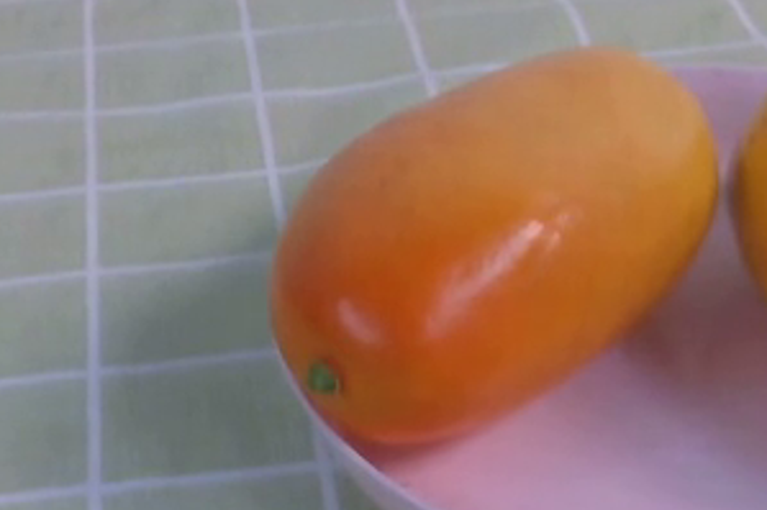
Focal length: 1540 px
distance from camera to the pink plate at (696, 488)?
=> 30.7 cm
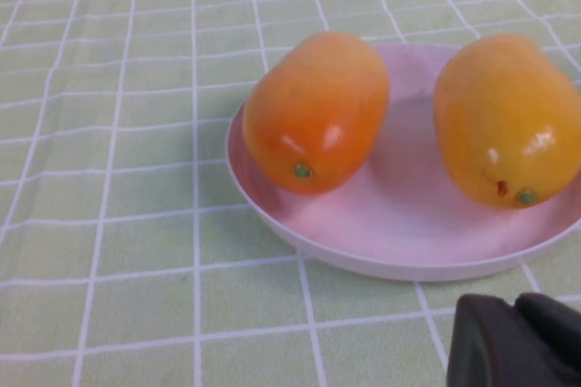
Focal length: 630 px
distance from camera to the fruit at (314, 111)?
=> 28.6 cm
